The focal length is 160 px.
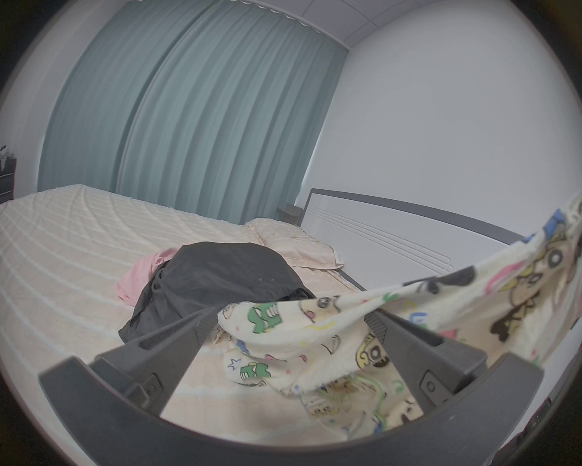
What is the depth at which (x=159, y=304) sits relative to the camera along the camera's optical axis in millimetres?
218

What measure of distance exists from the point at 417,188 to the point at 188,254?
842 millimetres

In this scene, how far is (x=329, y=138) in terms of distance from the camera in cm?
131.2

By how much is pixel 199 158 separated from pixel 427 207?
157.0 centimetres

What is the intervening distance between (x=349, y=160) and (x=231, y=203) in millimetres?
1062

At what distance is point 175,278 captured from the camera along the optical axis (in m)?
0.259

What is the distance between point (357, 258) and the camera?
0.751m

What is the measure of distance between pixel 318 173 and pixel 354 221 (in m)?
0.698

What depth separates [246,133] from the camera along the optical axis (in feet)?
4.066

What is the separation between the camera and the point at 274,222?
1.184 m

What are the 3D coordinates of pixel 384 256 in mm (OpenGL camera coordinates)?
(416, -106, -625)

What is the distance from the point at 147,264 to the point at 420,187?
94.1cm

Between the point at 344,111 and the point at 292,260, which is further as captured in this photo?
the point at 344,111

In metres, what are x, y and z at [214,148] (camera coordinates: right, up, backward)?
(-0.656, 0.732, -1.182)

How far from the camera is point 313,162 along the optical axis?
147.2cm

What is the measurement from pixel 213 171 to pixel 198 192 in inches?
8.83

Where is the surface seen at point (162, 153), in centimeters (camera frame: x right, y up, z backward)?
(-109.3, 67.4, -101.8)

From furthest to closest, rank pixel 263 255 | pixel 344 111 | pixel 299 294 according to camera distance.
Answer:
1. pixel 344 111
2. pixel 263 255
3. pixel 299 294

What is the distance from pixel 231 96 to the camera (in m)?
1.069

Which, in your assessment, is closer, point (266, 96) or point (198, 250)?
point (198, 250)

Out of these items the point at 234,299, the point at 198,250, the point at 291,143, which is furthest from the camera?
the point at 291,143

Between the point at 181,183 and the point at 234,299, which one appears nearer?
the point at 234,299

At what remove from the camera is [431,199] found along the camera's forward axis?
0.478 metres
